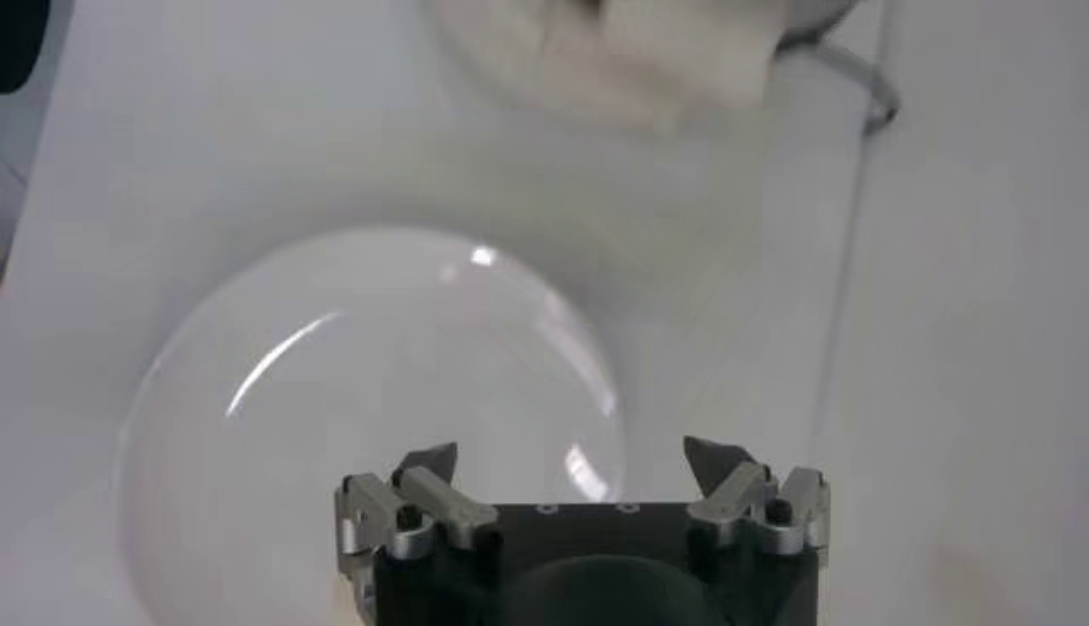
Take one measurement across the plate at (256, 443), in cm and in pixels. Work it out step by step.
Actual size ≈ 30.0 cm
Opposite edges: (119, 531), (576, 311)
Size in pixels = √((576 - 119)² + (531 - 311)²) = 507 px
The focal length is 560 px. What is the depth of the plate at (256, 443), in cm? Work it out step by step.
Depth = focal length · actual size / size in pixels = 560 · 30.0 / 507 = 33.1 cm
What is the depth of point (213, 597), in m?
0.337
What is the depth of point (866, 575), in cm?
52.5
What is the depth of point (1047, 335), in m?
0.608
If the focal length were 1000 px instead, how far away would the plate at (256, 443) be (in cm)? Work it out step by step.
Depth = focal length · actual size / size in pixels = 1000 · 30.0 / 507 = 59.2 cm
